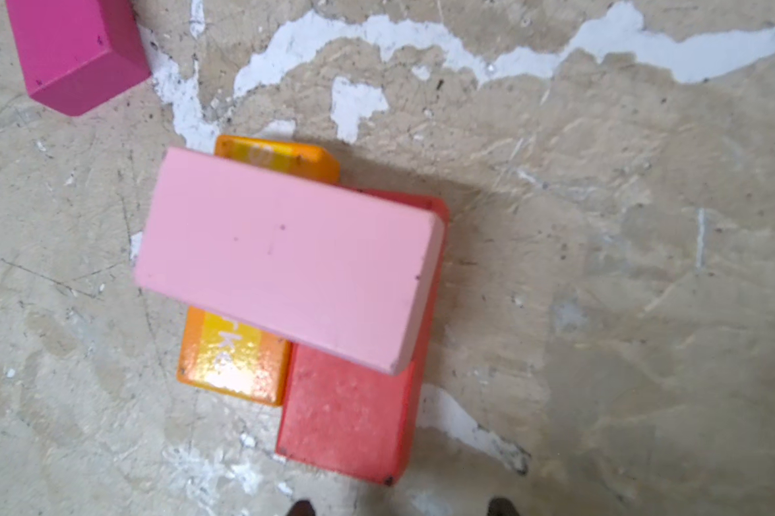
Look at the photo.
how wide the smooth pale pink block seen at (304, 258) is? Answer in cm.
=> Something like 2.8 centimetres.
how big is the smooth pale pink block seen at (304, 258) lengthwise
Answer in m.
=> That's around 0.061 metres.
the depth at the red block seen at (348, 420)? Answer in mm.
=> I'd say 98 millimetres.
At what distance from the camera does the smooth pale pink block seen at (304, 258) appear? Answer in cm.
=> Somewhere near 8.6 centimetres.
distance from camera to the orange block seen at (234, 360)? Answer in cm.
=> Its depth is about 10.4 centimetres.
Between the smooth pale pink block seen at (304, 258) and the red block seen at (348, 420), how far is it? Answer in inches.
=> Estimated: 1.4 inches.
